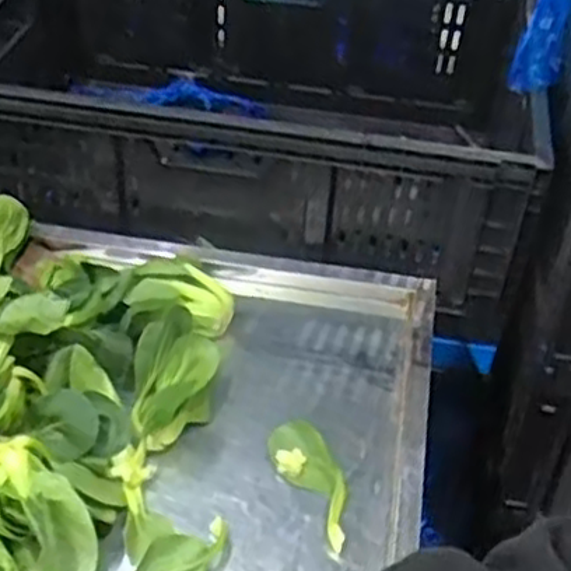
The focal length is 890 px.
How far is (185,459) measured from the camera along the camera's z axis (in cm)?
70.9

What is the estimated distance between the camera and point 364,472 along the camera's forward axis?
712 mm

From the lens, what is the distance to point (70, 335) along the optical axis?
2.343 ft

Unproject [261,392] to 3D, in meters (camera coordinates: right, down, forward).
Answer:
(-0.021, 0.091, 0.765)

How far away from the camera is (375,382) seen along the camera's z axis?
0.777m

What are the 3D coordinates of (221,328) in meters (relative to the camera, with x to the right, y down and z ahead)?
(-0.057, 0.038, 0.786)

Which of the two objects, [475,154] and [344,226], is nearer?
[475,154]

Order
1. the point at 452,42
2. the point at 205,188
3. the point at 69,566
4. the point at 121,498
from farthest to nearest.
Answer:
the point at 452,42
the point at 205,188
the point at 121,498
the point at 69,566

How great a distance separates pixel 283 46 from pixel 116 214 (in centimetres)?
38.0

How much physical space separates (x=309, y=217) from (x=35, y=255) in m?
0.269

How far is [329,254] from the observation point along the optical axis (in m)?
0.846

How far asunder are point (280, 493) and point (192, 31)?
2.142 feet

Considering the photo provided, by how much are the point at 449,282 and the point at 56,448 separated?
1.337 ft

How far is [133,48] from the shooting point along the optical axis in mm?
1153

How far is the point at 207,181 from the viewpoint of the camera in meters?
0.826

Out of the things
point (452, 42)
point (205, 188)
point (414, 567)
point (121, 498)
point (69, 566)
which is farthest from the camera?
point (452, 42)

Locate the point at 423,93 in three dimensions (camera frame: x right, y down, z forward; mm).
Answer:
(180, -251, 1154)

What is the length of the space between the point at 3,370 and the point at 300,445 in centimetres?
23.8

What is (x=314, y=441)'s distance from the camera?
0.709 meters

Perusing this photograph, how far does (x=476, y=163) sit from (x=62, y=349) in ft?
1.260

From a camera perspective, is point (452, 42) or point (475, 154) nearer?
point (475, 154)

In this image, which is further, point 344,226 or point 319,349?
point 344,226

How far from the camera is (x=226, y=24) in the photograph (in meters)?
1.098
